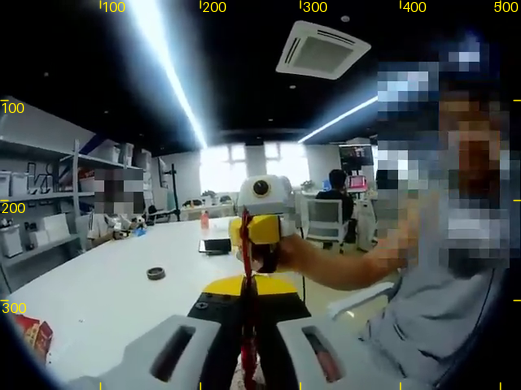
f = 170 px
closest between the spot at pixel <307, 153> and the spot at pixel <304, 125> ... spot at pixel <304, 125>
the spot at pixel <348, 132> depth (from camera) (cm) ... 474
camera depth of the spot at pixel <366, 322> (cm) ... 32
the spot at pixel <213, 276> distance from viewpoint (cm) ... 58
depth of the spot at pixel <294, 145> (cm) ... 561
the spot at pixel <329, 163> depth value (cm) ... 569
